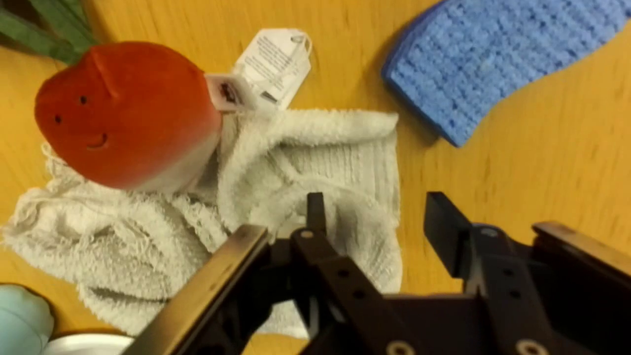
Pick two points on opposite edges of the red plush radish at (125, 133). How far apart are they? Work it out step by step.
Actual span: about 7.0 cm
Edges: (103, 185), (163, 45)
Span in pixels = sqrt((163 - 103)^2 + (185 - 45)^2) = 152 px
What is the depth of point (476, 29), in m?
0.178
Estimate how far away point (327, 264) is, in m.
0.101
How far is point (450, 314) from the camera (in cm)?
9.1
